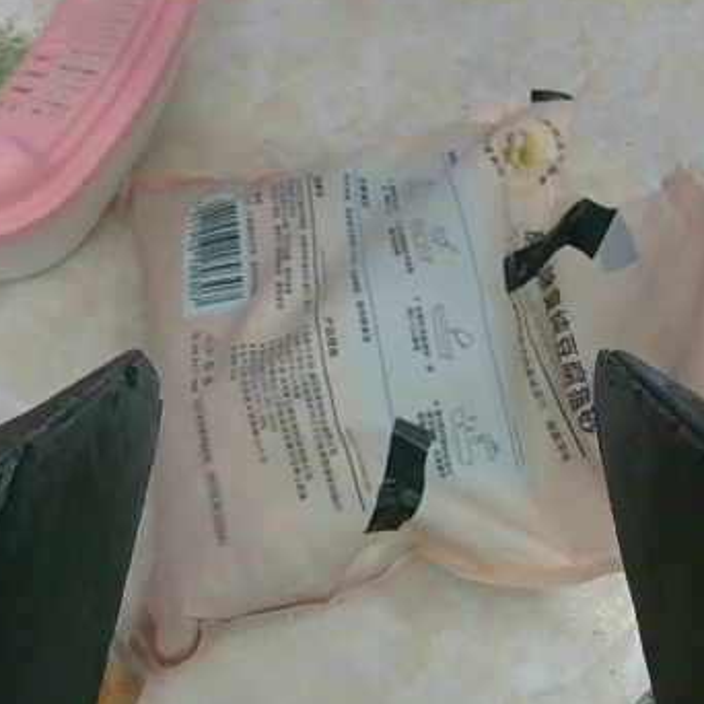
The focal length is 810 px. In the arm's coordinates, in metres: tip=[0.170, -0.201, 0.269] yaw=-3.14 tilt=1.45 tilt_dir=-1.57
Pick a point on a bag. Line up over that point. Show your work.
Bag: pixel (377, 324)
Spot straight below the gripper: (358, 619)
Error right in the image ≈ 0.006 m
Error up in the image ≈ 0.109 m
Image right, in the arm's axes = (cos(yaw), sin(yaw)) = (cos(-3.14), sin(-3.14)) = (-1.000, -0.002)
Image up, in the arm's axes = (-sin(yaw), cos(yaw)) = (0.002, -1.000)
Move = error right * image right + error up * image up = 0.006 * (-1.000, -0.002) + 0.109 * (0.002, -1.000) = (-0.006, -0.109) m
New position = tip + move = (0.170, -0.201) + (-0.006, -0.109) = (0.164, -0.310) m
Distance to move = sqrt((-0.006)^2 + (-0.109)^2) = 0.109 m
Lined up before the move (within 0.02 m)? 0.109 >= 0.02, so no
